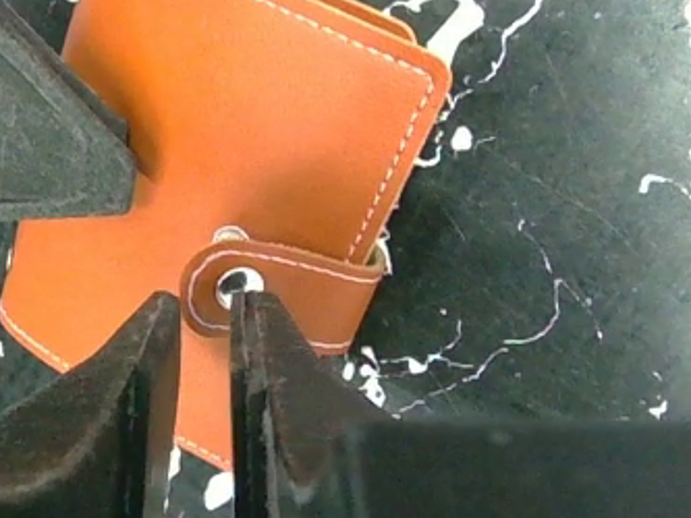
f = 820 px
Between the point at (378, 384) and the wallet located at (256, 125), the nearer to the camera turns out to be the wallet located at (256, 125).
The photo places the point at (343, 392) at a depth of 10 centimeters.
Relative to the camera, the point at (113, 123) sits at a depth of 16 centimeters.
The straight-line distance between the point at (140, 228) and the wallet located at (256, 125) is 4 centimeters.
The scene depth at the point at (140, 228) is 17 centimeters.
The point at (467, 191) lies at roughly 17 centimeters from the camera.
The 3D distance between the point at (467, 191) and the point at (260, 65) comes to 5 centimeters.
